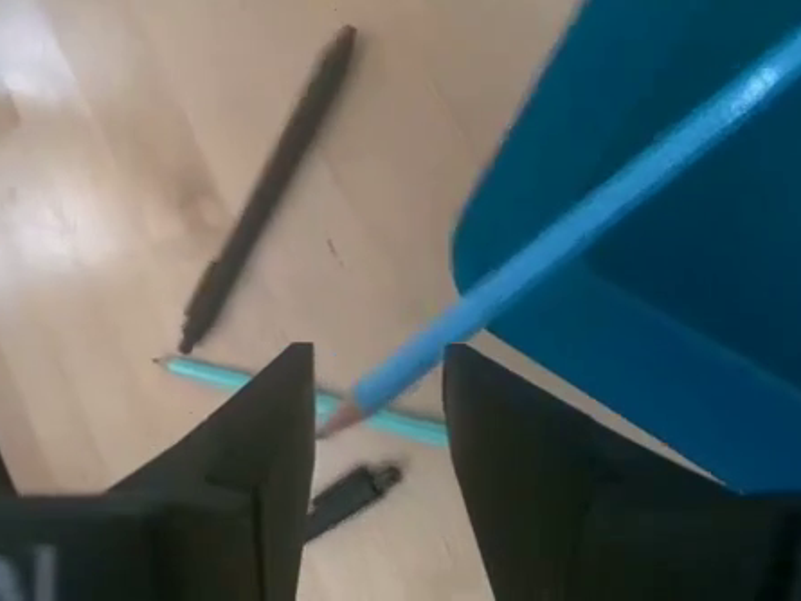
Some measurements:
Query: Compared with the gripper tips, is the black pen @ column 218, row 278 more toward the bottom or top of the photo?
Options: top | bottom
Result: top
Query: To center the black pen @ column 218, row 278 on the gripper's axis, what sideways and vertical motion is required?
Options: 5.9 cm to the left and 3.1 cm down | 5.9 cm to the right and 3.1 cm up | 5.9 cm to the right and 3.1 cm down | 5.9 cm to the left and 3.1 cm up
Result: 5.9 cm to the left and 3.1 cm down
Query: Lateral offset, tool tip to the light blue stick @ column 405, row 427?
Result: 1.6 cm to the right.
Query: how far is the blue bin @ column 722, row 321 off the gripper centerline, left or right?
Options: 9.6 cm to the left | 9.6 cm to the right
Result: 9.6 cm to the right
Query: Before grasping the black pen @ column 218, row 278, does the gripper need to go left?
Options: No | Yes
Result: Yes
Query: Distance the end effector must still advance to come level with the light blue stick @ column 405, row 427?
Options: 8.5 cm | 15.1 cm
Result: 8.5 cm
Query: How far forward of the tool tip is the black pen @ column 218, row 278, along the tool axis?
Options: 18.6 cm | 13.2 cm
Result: 13.2 cm
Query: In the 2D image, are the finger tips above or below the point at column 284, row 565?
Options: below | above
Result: above
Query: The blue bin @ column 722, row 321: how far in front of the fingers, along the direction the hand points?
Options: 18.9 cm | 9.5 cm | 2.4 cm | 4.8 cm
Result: 4.8 cm
